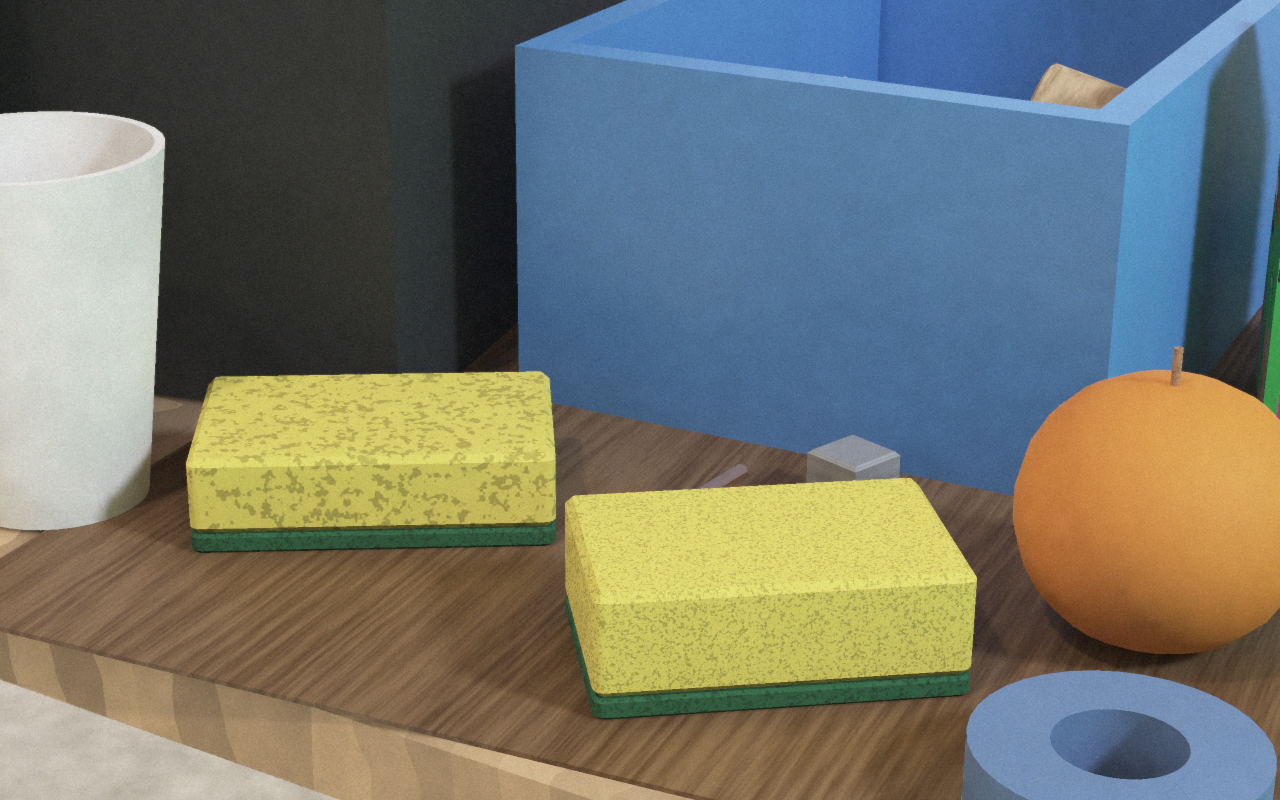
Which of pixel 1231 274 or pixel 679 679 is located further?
pixel 1231 274

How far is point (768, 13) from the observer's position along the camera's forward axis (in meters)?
0.891

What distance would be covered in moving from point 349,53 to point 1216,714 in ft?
1.097

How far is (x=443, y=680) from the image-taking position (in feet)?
1.994

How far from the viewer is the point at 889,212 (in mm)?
707

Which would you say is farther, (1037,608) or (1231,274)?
(1231,274)

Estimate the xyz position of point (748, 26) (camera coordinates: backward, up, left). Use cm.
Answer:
(-87.6, 13.9, -4.0)

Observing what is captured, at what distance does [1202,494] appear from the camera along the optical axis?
1.915 ft

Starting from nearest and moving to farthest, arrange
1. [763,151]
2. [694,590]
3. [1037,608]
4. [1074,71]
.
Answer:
[694,590] < [1037,608] < [763,151] < [1074,71]

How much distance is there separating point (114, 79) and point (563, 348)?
16.9cm

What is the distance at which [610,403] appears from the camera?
776 millimetres

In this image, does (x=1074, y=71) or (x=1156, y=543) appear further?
(x=1074, y=71)

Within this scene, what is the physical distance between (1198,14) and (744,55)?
0.634 ft

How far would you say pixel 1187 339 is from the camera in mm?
779

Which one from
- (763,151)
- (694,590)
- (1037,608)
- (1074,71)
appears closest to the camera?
(694,590)

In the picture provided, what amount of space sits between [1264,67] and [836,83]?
0.191m

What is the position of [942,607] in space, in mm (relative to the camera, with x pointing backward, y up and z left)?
(-590, -52, -76)

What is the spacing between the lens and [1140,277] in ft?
2.317

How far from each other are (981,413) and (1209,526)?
14.0 cm

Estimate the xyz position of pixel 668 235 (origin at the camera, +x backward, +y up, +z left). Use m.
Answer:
(-0.745, 0.052, -0.009)

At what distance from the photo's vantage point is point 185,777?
1985 mm

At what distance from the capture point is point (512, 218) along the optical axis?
841 millimetres

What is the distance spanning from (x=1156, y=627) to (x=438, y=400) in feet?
0.756
